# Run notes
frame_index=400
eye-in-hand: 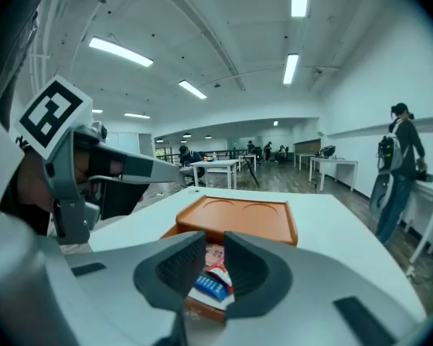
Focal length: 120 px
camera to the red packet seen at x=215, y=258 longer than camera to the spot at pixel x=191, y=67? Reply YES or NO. NO
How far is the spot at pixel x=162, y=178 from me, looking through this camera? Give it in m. 0.13 m
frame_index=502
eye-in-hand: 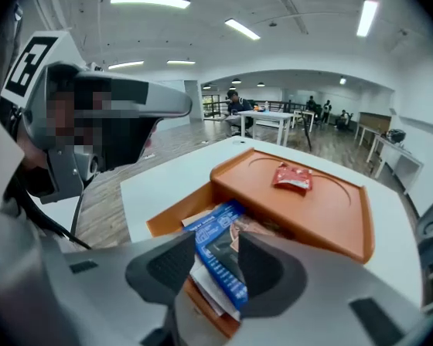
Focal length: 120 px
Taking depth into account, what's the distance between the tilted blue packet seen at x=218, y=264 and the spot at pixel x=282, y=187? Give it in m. 0.13 m
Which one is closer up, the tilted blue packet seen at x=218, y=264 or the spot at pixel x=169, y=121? the tilted blue packet seen at x=218, y=264
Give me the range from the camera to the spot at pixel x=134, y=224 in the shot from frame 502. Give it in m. 0.20 m
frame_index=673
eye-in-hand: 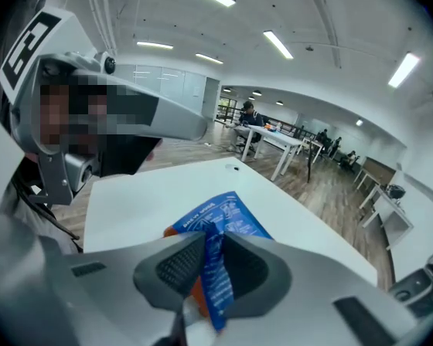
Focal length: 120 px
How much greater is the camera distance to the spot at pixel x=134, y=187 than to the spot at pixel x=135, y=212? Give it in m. 0.06 m
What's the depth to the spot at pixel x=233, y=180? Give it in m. 0.42 m
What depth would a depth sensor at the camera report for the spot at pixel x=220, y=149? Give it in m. 2.79 m
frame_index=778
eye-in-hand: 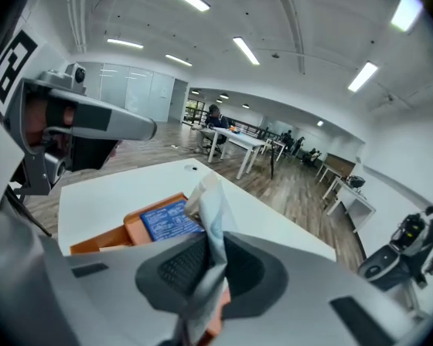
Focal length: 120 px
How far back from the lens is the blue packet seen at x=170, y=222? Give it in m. 0.18 m
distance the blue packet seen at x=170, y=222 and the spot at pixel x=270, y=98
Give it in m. 4.74 m
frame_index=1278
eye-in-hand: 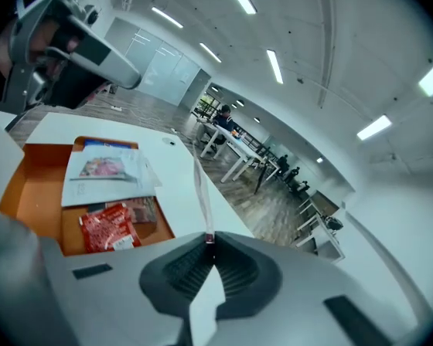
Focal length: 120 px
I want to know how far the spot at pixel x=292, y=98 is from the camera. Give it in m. 3.34 m
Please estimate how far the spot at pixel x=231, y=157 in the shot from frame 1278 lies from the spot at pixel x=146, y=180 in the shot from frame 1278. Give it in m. 3.77 m
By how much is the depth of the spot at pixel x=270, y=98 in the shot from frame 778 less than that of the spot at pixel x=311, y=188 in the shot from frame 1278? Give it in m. 0.90 m
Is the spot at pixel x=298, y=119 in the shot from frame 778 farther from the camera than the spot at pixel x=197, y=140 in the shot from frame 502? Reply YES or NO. YES
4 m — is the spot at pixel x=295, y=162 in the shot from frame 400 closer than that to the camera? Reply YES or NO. NO
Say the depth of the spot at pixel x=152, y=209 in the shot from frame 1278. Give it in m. 0.15 m
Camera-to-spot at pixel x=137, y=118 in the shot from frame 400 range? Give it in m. 4.93 m
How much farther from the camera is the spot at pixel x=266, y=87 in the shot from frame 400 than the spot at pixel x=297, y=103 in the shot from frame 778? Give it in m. 0.53 m
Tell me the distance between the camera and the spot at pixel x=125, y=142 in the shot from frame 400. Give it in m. 4.57 m
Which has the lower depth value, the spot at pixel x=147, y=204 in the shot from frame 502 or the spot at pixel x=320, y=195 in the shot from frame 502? the spot at pixel x=320, y=195 in the shot from frame 502
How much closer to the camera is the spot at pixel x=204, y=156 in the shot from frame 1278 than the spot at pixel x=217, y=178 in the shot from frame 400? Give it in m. 1.38 m
